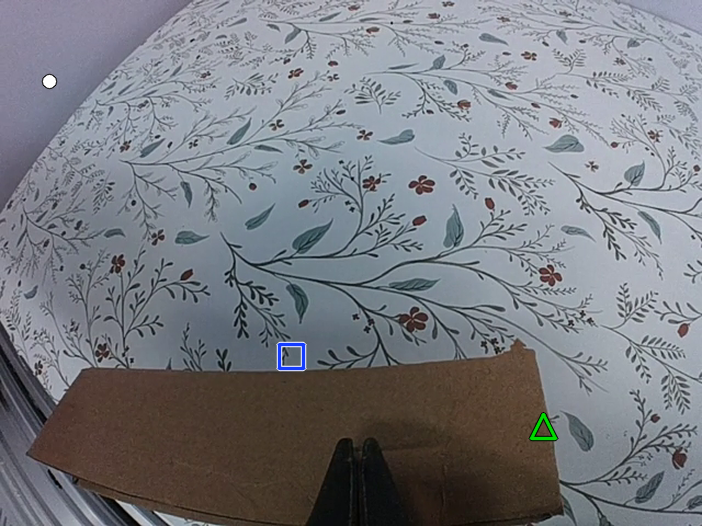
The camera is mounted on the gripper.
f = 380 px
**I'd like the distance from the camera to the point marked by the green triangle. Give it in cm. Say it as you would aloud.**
nine centimetres

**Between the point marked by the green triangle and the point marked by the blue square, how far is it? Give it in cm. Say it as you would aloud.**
sixteen centimetres

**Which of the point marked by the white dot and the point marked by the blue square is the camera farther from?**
the point marked by the white dot

